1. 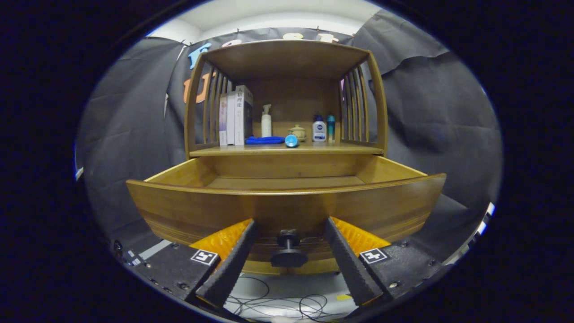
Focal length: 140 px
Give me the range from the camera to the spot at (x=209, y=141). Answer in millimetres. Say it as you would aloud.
Four hundred forty-seven millimetres.

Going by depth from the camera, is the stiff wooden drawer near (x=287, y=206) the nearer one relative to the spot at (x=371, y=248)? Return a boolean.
False

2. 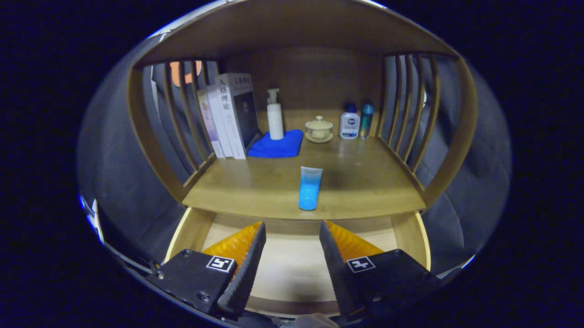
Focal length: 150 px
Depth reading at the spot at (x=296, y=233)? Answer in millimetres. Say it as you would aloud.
Three hundred ten millimetres.

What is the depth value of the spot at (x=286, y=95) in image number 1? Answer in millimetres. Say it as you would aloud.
Six hundred fourteen millimetres.

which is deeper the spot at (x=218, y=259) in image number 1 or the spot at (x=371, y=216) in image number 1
The spot at (x=371, y=216) in image number 1.

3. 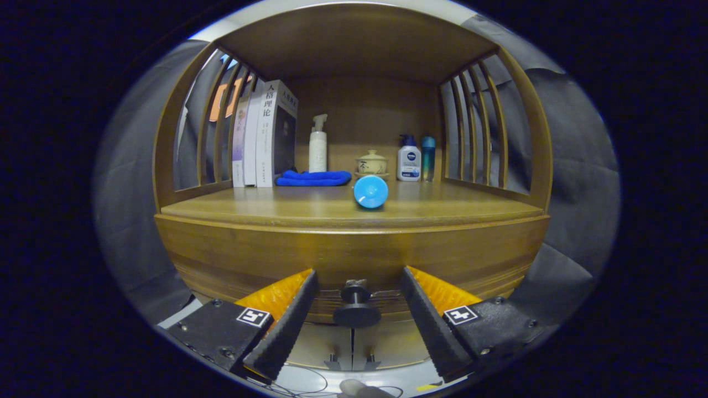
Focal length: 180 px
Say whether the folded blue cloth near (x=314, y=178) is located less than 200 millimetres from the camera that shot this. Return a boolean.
False

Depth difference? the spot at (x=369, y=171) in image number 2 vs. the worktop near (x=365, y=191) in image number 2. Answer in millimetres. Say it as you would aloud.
Fifty-three millimetres.

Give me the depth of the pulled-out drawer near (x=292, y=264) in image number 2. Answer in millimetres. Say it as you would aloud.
Two hundred thirty-nine millimetres.

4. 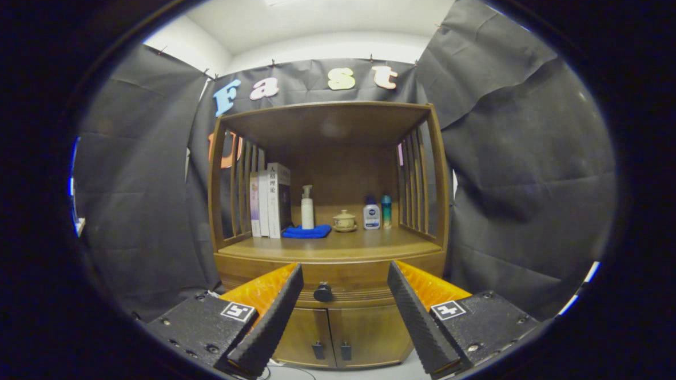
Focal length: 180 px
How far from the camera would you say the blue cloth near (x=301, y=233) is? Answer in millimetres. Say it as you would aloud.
Five hundred sixty millimetres.

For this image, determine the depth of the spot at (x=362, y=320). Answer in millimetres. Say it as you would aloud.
Three hundred thirteen millimetres.

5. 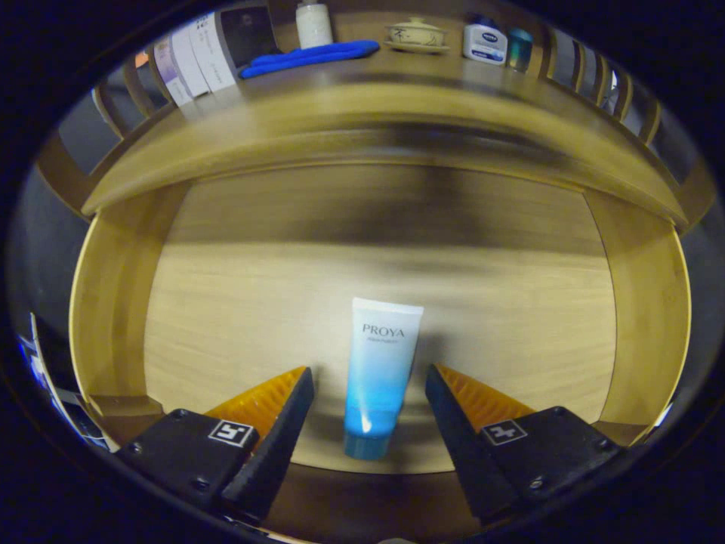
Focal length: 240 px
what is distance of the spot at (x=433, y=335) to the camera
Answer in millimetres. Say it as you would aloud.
One hundred fifty-three millimetres.

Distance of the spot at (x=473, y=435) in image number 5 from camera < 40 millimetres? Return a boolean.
False

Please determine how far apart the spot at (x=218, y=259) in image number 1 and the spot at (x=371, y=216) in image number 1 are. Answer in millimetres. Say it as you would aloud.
One hundred sixty-three millimetres.

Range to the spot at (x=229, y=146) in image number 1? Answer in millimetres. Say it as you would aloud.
Four hundred sixty-four millimetres.

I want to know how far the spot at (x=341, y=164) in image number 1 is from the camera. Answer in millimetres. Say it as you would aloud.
Four hundred forty-eight millimetres.

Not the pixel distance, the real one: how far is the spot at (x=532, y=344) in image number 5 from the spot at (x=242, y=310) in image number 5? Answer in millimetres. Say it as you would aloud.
Two hundred twenty-three millimetres.

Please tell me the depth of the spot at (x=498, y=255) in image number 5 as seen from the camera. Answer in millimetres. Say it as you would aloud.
One hundred sixty-eight millimetres.

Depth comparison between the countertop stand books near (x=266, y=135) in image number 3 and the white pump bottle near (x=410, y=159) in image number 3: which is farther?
The white pump bottle.

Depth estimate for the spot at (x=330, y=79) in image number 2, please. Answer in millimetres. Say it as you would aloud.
Three hundred sixty-one millimetres.

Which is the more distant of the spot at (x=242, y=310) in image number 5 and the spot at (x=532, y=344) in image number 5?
The spot at (x=242, y=310) in image number 5.

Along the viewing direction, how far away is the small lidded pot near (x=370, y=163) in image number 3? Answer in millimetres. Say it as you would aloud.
Three hundred ninety-one millimetres.

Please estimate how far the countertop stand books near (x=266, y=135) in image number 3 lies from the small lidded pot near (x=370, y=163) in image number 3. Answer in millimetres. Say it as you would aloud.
Two hundred thirty-five millimetres.

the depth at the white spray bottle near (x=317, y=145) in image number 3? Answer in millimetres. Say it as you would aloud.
Four hundred four millimetres.

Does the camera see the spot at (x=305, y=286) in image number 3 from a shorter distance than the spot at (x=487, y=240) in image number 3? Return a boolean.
True

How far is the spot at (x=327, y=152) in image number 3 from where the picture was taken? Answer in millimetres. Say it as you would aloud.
Four hundred fifty-five millimetres.

